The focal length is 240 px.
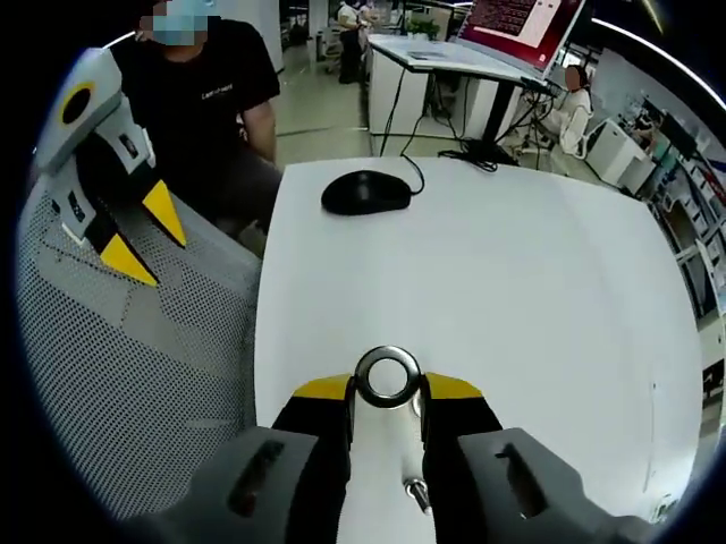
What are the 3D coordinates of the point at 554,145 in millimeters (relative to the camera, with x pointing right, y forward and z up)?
(1572, 1485, 1113)

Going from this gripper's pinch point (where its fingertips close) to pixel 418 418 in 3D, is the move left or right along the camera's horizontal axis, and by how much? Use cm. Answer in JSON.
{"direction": "right", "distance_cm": 2.4}

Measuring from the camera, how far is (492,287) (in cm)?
24.6

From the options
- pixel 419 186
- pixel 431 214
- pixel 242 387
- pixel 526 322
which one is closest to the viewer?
pixel 242 387

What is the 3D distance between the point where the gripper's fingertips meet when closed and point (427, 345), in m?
0.093

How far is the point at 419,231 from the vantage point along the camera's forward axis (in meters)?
0.281

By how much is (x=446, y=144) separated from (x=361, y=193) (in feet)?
6.000

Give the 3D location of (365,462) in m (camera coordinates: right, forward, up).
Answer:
(-0.010, 0.156, -0.165)

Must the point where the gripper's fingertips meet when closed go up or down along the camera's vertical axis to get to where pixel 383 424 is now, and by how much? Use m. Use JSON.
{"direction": "down", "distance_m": 0.077}

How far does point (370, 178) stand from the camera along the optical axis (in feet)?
0.921

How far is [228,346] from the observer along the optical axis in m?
0.205

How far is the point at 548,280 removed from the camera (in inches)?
9.94

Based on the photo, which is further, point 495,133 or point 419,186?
point 495,133

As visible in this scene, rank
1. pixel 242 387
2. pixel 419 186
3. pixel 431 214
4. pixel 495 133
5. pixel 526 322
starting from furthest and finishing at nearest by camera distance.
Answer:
pixel 495 133 → pixel 419 186 → pixel 431 214 → pixel 526 322 → pixel 242 387

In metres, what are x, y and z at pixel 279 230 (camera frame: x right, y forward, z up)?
(-0.122, 0.279, 0.049)

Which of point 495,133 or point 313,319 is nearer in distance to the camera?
point 313,319

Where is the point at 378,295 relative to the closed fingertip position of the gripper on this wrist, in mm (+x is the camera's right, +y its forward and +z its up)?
(-11, 110, 30)

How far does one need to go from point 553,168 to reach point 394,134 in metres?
1.496

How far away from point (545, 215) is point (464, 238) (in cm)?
17.6

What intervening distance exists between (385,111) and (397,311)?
5.995 ft

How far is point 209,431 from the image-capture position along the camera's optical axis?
5.78 inches

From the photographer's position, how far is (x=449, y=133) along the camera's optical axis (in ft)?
5.979

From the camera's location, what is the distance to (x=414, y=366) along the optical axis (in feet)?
0.407

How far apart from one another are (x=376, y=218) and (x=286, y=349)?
0.183m

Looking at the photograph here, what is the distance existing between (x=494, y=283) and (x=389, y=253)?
124 mm

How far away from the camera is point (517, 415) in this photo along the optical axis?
0.571ft

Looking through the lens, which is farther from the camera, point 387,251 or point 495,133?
point 495,133
